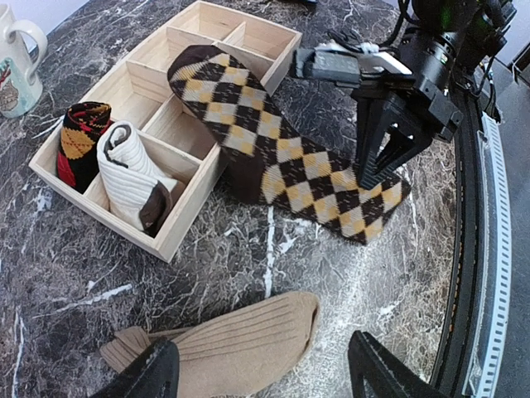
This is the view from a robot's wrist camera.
### Aligning with the tan sock at [242, 351]. Lateral correction? Vertical correction (cm)? Round it. Reply in plain English.
2 centimetres to the left and 10 centimetres down, then it's aligned.

### Estimate how much forward motion is left before the fingertips draw even with the argyle sock at [278, 169]. Answer in cm. Round it. Tell me briefly.
19 centimetres more.

### The argyle sock at [278, 169], relative to the gripper: left side or right side? Answer in a sentence.
Pretty sure it's right.

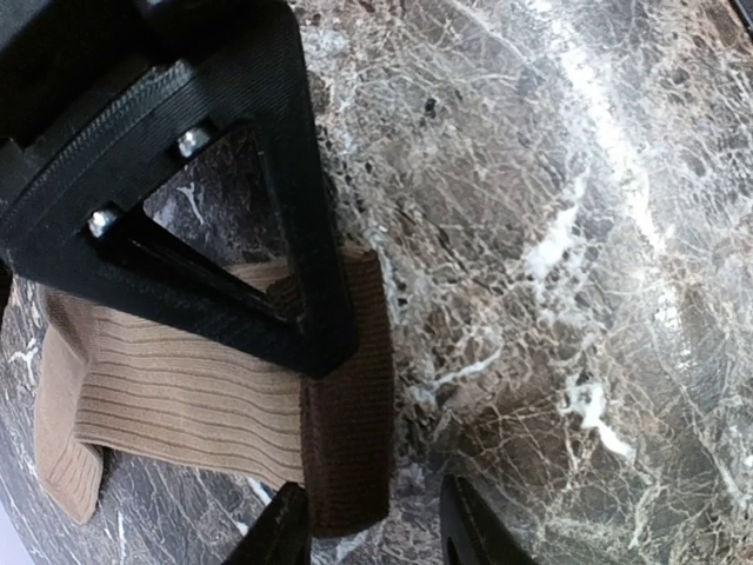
### Estimate how much forward motion is left before the fingertips draw even with the tan ribbed fabric sock at [168, 394]. Answer in cm. Round it. Tell me briefly.
4 centimetres more.

### The tan ribbed fabric sock at [168, 394], relative to the gripper: left side or right side? Answer in a sentence.
Pretty sure it's left.

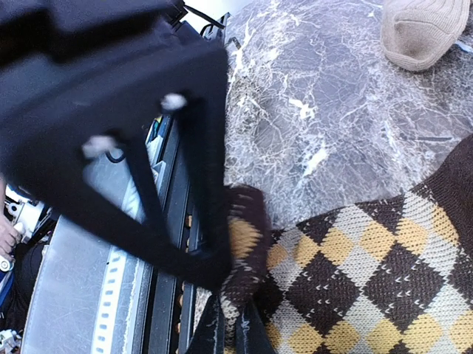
### Estimate how much forward motion is left before the fingertips draw even with the tan sock. Answer in cm. Round it. Tell me briefly.
5 centimetres more.

### The tan sock, relative to the gripper: left side or right side? Answer in a sentence.
Pretty sure it's right.

